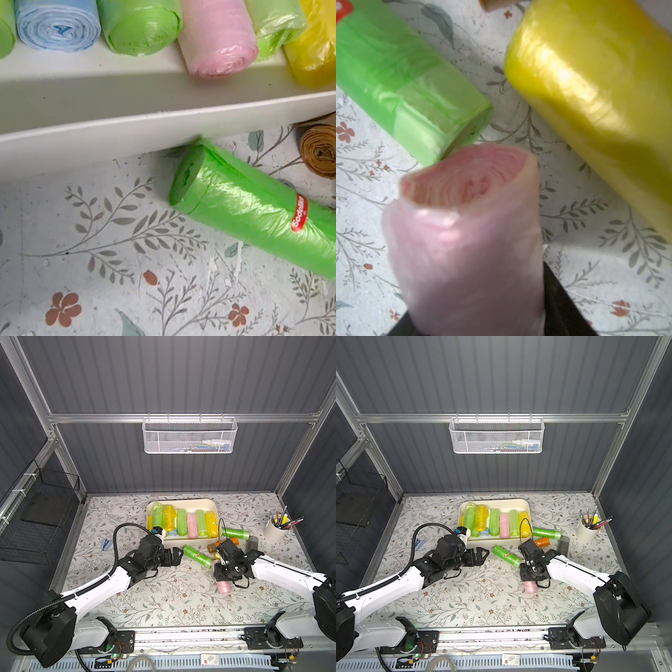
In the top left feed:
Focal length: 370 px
Query: does point column 191, row 27 exceed 300 millimeters in distance from the camera
1) Yes
2) No
Result: 2) No
Query: At what distance from the camera does point column 268, row 330 appear?
1) 116 millimeters
2) 238 millimeters
3) 27 millimeters
4) 56 millimeters
Result: 2) 238 millimeters
Query: depth of point column 335, row 290
1) 265 millimeters
2) 133 millimeters
3) 374 millimeters
4) 188 millimeters
Result: 1) 265 millimeters
Query: Does point column 89, row 124 appear closer to the camera than point column 110, row 286 in this picture?
1) Yes
2) No
Result: 1) Yes
Query: From the camera, how far is point column 210, row 201?
1) 205 millimeters
2) 96 millimeters
Result: 1) 205 millimeters
Query: Estimate depth: point column 216, row 178.
1) 204 millimeters
2) 94 millimeters
Result: 1) 204 millimeters
